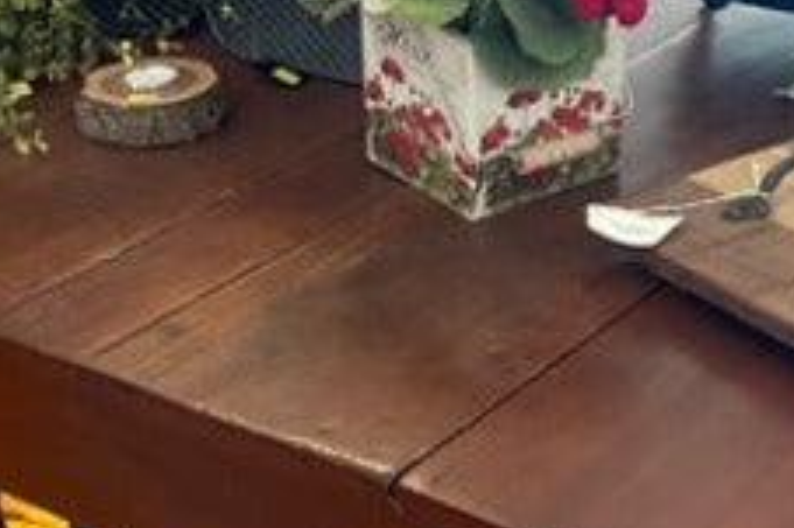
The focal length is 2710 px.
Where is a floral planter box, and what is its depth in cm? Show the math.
Pixel: (484, 120)
Endpoints: (365, 96), (620, 145)
Apparent span = sqrt((620 - 365)^2 + (145 - 96)^2) = 260 px
Actual span ≈ 15.7 cm
Distance = focal length * actual span / apparent span = 2710 * 15.7 / 260 = 163.6 cm
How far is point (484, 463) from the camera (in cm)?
140.9
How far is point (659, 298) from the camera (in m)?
1.546
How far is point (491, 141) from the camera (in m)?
1.618
